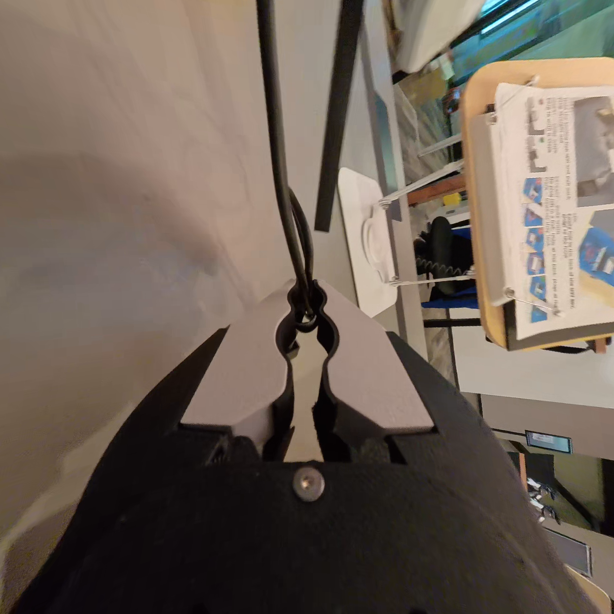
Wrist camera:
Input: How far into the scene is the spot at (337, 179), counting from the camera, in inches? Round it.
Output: 14 in or so.
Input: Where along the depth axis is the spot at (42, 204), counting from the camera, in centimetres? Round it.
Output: Roughly 13 cm.
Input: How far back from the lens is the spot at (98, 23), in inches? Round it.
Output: Approximately 6 in.
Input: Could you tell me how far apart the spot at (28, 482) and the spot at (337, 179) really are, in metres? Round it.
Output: Looks like 0.39 m.
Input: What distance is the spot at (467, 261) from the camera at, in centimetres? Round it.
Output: 192 cm or so.
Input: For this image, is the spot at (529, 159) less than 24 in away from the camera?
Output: Yes
